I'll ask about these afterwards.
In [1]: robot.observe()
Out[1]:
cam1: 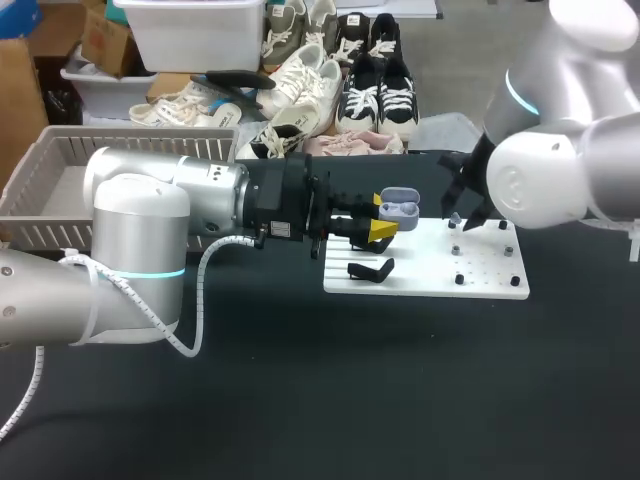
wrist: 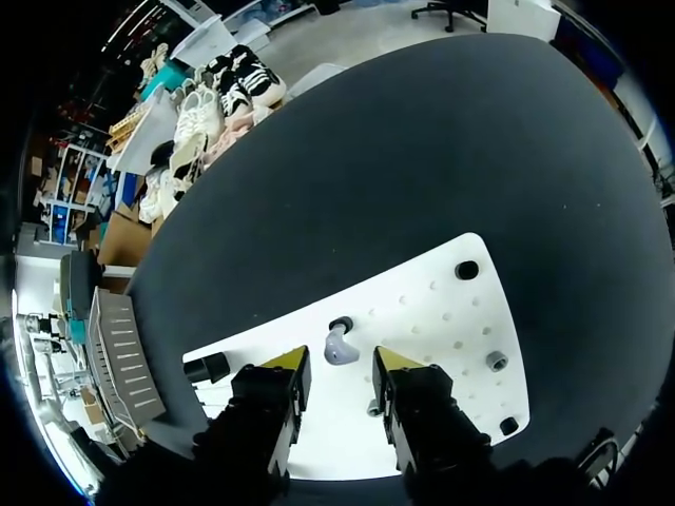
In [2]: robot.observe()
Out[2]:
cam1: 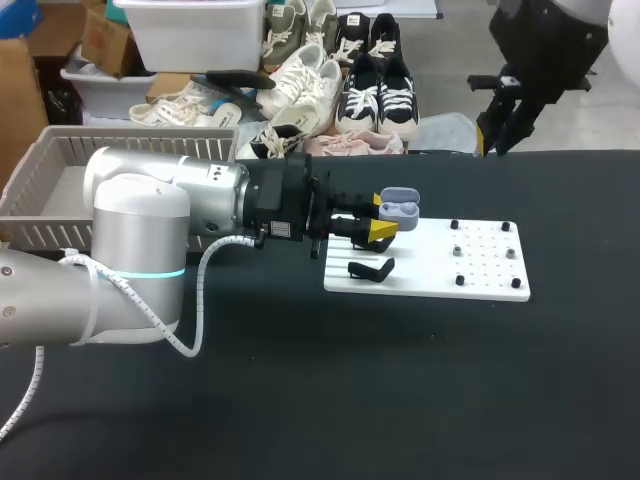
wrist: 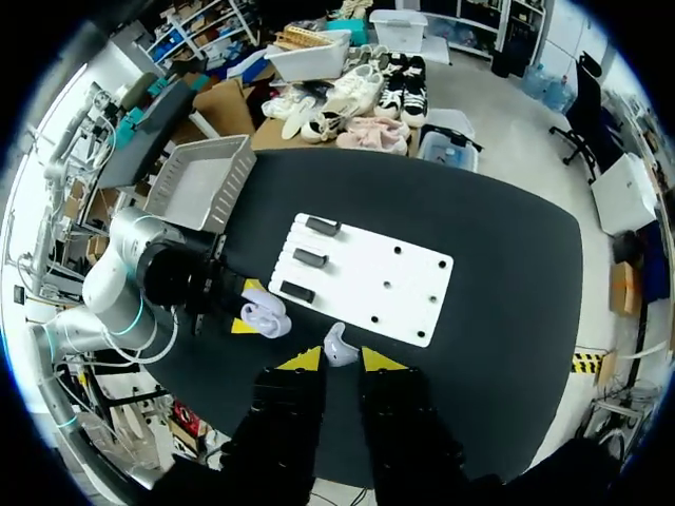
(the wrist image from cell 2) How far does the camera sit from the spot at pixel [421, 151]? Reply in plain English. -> Roughly 102.9 centimetres.
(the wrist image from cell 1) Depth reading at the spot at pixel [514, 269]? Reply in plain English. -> Looks like 11.2 centimetres.
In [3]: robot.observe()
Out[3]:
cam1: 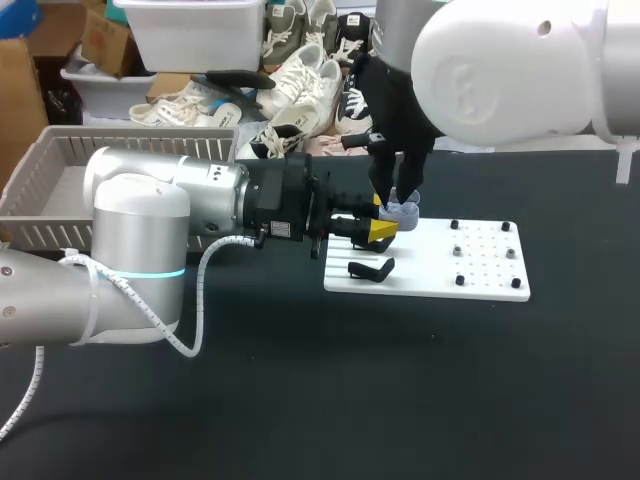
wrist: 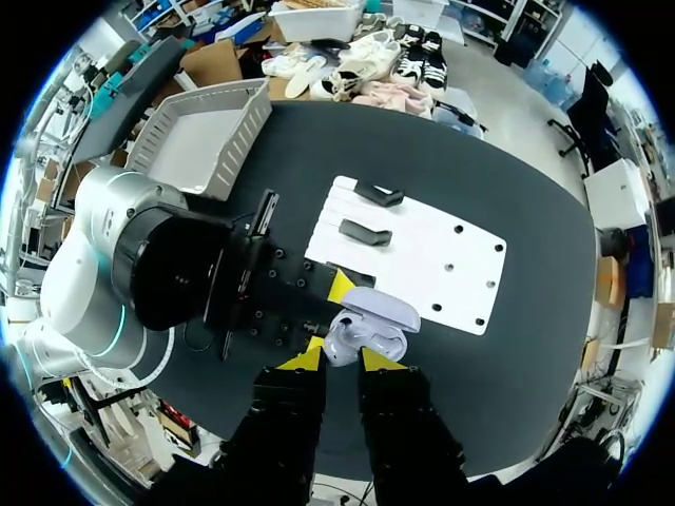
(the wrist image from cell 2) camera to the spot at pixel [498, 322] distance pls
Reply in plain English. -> Its depth is about 31.6 centimetres.
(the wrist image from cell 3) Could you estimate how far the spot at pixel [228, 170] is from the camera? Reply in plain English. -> The spot at pixel [228, 170] sits about 30.7 centimetres away.
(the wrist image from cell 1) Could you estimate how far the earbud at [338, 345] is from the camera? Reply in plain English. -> About 10.5 centimetres.
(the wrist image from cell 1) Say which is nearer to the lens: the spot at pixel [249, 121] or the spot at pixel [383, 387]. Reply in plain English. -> The spot at pixel [383, 387] is nearer.
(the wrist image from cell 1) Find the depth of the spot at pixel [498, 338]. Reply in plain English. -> Somewhere near 10.7 centimetres.
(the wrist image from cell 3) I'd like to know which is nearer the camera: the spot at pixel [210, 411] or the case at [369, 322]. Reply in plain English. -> The case at [369, 322] is in front.
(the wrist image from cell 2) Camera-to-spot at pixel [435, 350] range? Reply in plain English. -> Estimated at 32.9 centimetres.
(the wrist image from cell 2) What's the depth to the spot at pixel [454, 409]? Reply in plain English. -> Somewhere near 29.8 centimetres.
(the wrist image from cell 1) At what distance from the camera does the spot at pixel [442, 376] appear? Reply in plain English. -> Somewhere near 8.0 centimetres.
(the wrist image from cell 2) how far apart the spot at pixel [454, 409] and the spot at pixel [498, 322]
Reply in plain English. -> About 17.6 centimetres, straight-line.
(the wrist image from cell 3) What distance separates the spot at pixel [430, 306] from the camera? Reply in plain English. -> I'd say 29.5 centimetres.
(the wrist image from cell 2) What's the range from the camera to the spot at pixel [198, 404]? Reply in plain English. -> Estimated at 38.0 centimetres.
